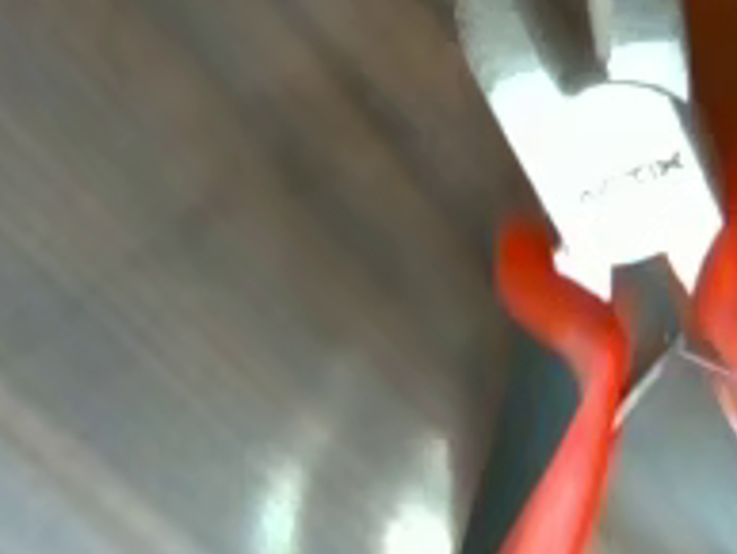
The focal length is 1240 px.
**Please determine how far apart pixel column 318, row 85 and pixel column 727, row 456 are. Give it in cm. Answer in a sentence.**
distance from pixel column 318, row 85 to pixel column 727, row 456 is roughly 6 cm

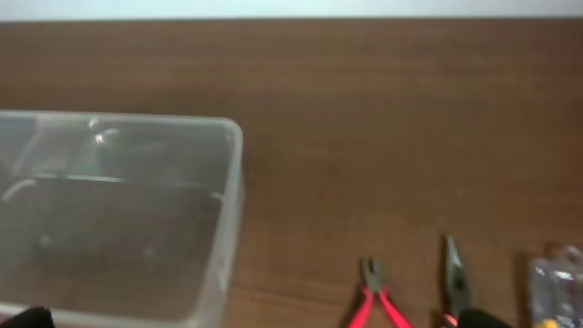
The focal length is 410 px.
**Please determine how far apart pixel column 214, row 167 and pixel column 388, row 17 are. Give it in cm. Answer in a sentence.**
distance from pixel column 214, row 167 to pixel column 388, row 17 is roughly 35 cm

